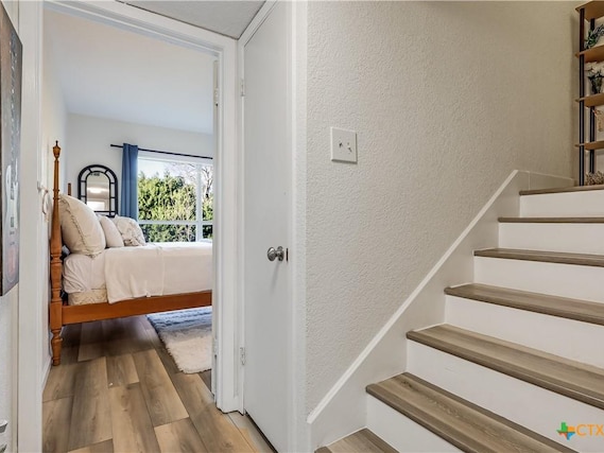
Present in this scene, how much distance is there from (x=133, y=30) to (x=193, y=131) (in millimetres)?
4515

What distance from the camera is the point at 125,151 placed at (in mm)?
5193

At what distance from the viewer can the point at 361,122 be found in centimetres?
137

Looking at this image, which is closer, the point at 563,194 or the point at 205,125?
the point at 563,194

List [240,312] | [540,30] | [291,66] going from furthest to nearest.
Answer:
[540,30] > [240,312] > [291,66]

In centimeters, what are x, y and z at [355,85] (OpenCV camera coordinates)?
(22, -59, 136)

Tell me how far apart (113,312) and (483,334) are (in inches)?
102

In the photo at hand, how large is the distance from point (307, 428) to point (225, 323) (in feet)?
2.29

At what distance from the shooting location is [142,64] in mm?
3333

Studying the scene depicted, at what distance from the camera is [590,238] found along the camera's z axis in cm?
147

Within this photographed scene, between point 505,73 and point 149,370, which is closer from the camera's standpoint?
point 505,73

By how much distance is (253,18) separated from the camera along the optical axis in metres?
1.58

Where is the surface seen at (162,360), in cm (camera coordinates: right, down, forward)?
(-101, 97, 239)

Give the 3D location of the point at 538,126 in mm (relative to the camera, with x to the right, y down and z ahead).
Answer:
(1499, -632, 2031)

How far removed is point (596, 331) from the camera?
1.08 meters

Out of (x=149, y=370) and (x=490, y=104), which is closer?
(x=490, y=104)

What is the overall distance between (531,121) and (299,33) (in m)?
1.61

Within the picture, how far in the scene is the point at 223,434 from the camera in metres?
1.54

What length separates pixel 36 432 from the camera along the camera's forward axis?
4.27 ft

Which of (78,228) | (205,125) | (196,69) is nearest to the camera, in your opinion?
(78,228)

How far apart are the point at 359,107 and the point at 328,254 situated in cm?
63

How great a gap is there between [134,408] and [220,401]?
1.57 ft

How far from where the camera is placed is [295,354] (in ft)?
4.15
